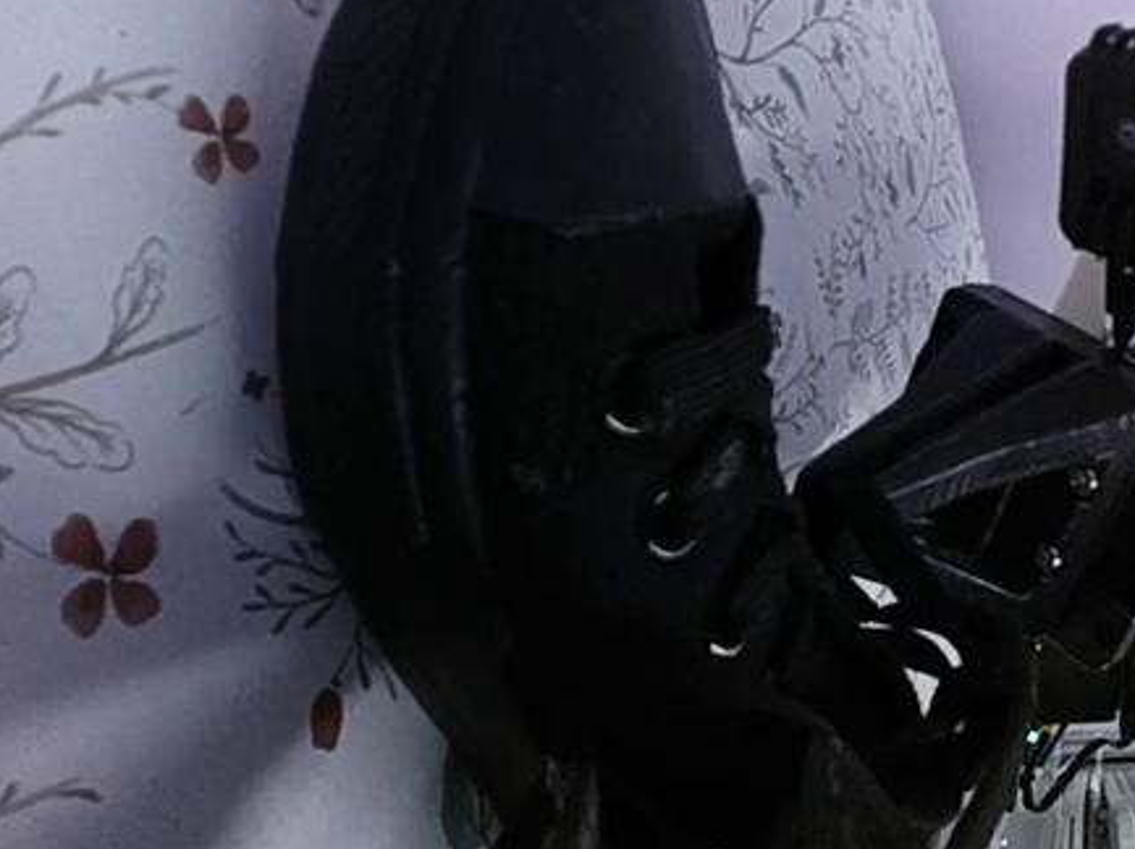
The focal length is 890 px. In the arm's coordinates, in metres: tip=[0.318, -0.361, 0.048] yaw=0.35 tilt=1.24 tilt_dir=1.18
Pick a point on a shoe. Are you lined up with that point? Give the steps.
Shoe: pixel (525, 328)
Going straight down, the gripper lands at: (482, 760)
Offset right in the image ≈ -0.025 m, after correcting for the viewing angle (in raw pixels, the point is right of the landing spot)
Offset up in the image ≈ 0.050 m
Image right, in the arm's axes = (cos(yaw), sin(yaw)) = (cos(0.35), sin(0.35)) = (0.939, 0.343)
Image up, in the arm's axes = (-sin(yaw), cos(yaw)) = (-0.343, 0.939)
Move = offset right × image right + offset up × image up = -0.025 × (0.939, 0.343) + 0.050 × (-0.343, 0.939) = (-0.041, 0.038) m
Goal = tip + move = (0.318, -0.361) + (-0.041, 0.038) = (0.277, -0.323) m
Length of the move = √((-0.041)² + 0.038²) = 0.056 m
Lined up (within 0.02 m)? 0.056 ≥ 0.02, so no
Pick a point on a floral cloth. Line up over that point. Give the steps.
Floral cloth: pixel (150, 755)
Going straight down, the gripper lands at: (482, 760)
Offset right in the image ≈ -0.042 m
Offset up in the image ≈ 0.001 m
Image right, in the arm's axes = (cos(yaw), sin(yaw)) = (cos(0.35), sin(0.35)) = (0.939, 0.343)
Image up, in the arm's axes = (-sin(yaw), cos(yaw)) = (-0.343, 0.939)
Move = offset right × image right + offset up × image up = -0.042 × (0.939, 0.343) + 0.001 × (-0.343, 0.939) = (-0.040, -0.013) m
Goal = tip + move = (0.318, -0.361) + (-0.040, -0.013) = (0.278, -0.374) m
Length of the move = √((-0.040)² + (-0.013)²) = 0.042 m
Lined up already (within 0.02 m)? 0.042 ≥ 0.02, so no
